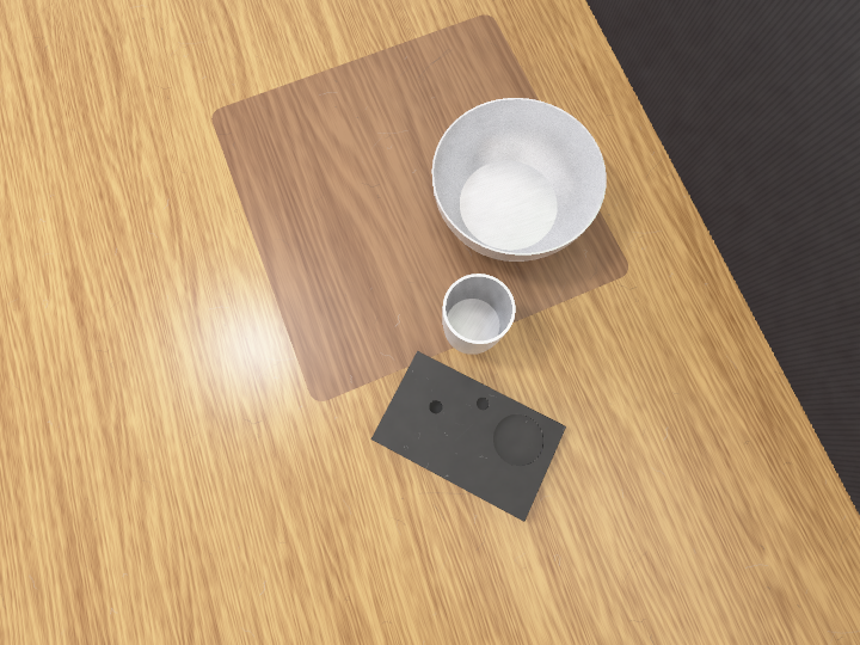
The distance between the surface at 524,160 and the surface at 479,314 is 150 mm.
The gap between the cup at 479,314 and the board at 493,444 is 16 mm.
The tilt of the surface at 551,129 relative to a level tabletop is 72°.
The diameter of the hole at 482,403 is 10 mm.
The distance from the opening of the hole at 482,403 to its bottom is 6 mm.
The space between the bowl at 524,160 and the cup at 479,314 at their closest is 21 mm.
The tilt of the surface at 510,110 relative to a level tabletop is 82°.
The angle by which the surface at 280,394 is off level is 0°.
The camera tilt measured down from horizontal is 77°.
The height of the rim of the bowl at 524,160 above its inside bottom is 51 mm.
